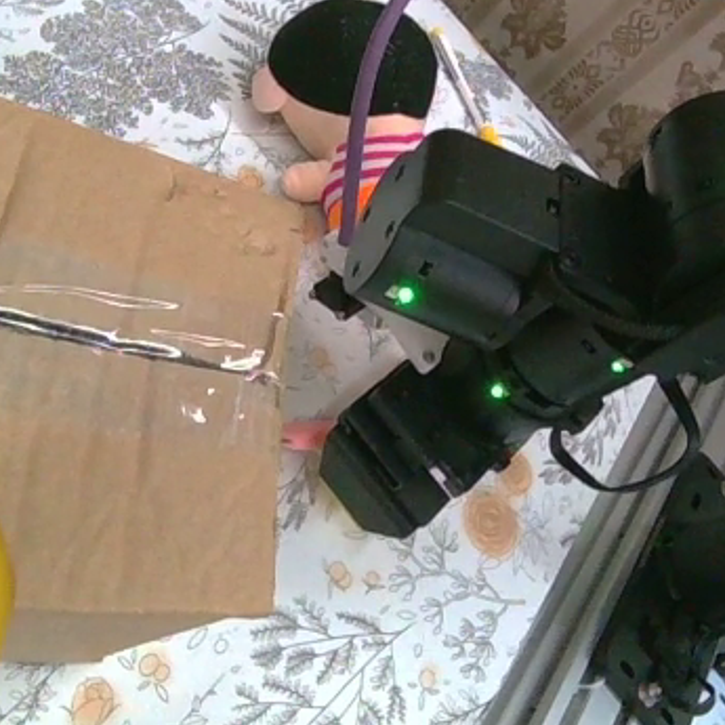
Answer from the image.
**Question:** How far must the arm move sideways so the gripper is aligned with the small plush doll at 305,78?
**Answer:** It comes to 60 mm to the left.

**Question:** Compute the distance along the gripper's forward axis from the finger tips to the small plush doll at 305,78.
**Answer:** Approximately 417 mm.

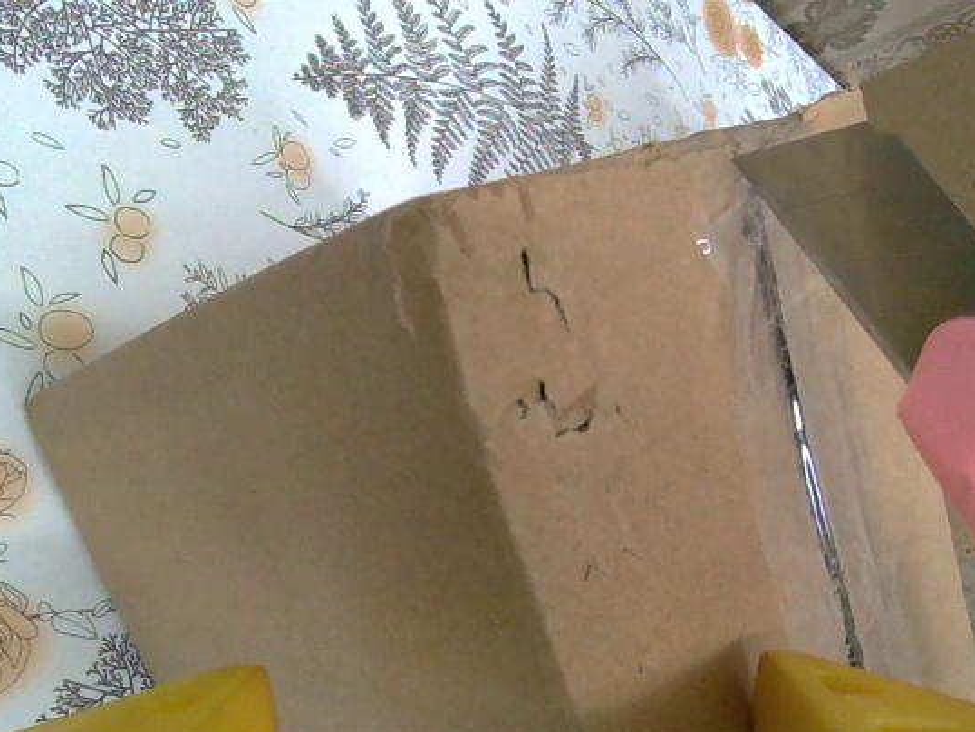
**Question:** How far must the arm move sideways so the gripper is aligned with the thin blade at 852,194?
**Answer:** It comes to 45 mm to the right.

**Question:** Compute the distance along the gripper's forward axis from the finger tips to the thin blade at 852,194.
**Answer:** Approximately 27 mm.

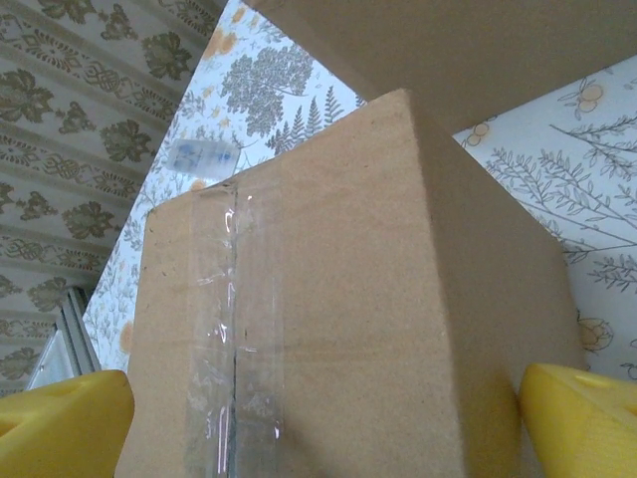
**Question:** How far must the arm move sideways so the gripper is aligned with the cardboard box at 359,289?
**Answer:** It comes to 8 mm to the right.

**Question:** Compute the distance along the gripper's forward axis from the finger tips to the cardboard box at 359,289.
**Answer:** Approximately 7 mm.

